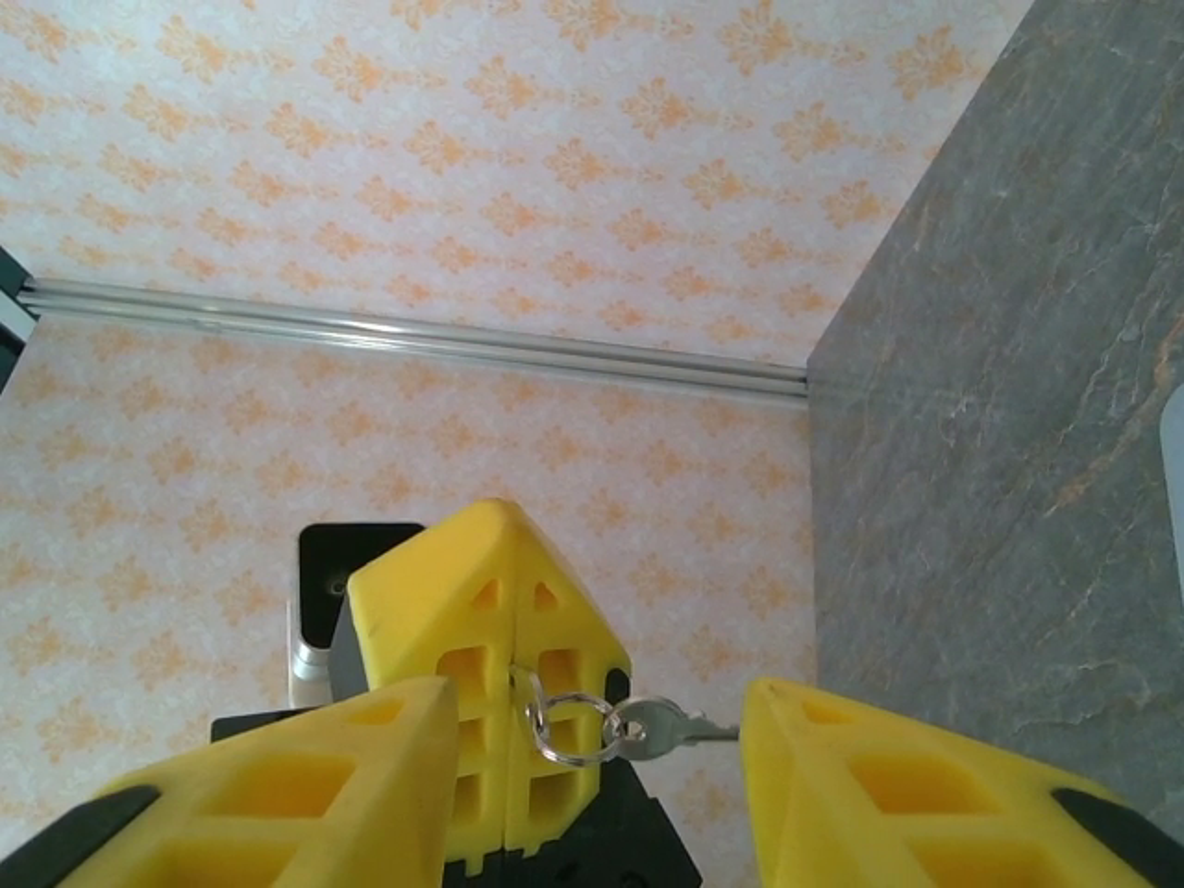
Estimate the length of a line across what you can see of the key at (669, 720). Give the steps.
Actual span ≈ 1.0 cm
Edge pixels: (667, 699), (673, 748)
Apparent span = √((673 - 667)² + (748 - 699)²) = 49 px
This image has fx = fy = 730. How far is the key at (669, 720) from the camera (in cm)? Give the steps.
Distance = focal length · actual span / apparent span = 730 · 1.0 / 49 = 14.9 cm
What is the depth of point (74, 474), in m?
0.793
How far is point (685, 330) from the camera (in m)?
0.842
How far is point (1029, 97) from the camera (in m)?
0.440
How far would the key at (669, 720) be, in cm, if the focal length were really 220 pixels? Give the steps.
Distance = focal length · actual span / apparent span = 220 · 1.0 / 49 = 4.5 cm
